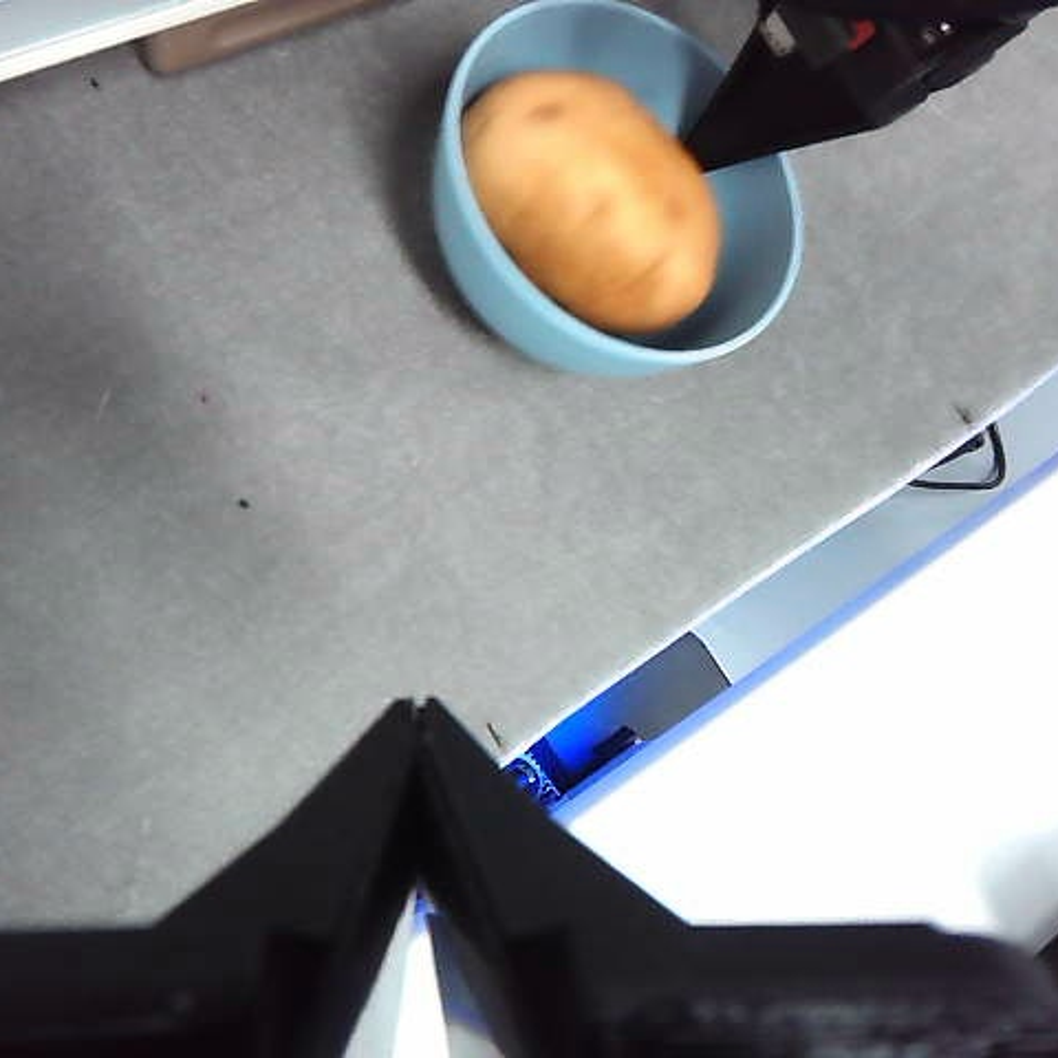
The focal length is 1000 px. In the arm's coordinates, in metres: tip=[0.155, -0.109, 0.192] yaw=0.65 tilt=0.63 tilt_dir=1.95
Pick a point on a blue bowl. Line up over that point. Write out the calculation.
Blue bowl: at (622, 42)
Where the gripper would land: (306, 778)
Offset right in the picture: about 0.091 m
Offset up in the picture: about 0.226 m
Picture right, in the arm's axes = (cos(yaw), sin(yaw)) = (cos(0.65), sin(0.65)) = (0.796, 0.605)
Picture up, in the arm's axes = (-sin(yaw), cos(yaw)) = (-0.605, 0.796)
Move = offset right * picture right + offset up * picture up = 0.091 * (0.796, 0.605) + 0.226 * (-0.605, 0.796) = (-0.064, 0.235) m
Goal = tip + move = (0.155, -0.109) + (-0.064, 0.235) = (0.091, 0.126) m
Distance to move = sqrt((-0.064)^2 + 0.235^2) = 0.244 m
Lined up already (within 0.02 m)? 0.244 >= 0.02, so no
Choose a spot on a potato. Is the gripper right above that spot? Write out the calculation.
Potato: at (591, 197)
Where the gripper would land: (306, 778)
Offset right in the picture: about 0.075 m
Offset up in the picture: about 0.165 m
Picture right, in the arm's axes = (cos(yaw), sin(yaw)) = (cos(0.65), sin(0.65)) = (0.796, 0.605)
Picture up, in the arm's axes = (-sin(yaw), cos(yaw)) = (-0.605, 0.796)
Move = offset right * picture right + offset up * picture up = 0.075 * (0.796, 0.605) + 0.165 * (-0.605, 0.796) = (-0.040, 0.177) m
Goal = tip + move = (0.155, -0.109) + (-0.040, 0.177) = (0.115, 0.068) m
Distance to move = sqrt((-0.040)^2 + 0.177^2) = 0.181 m
Lined up (within 0.02 m)? 0.181 >= 0.02, so no
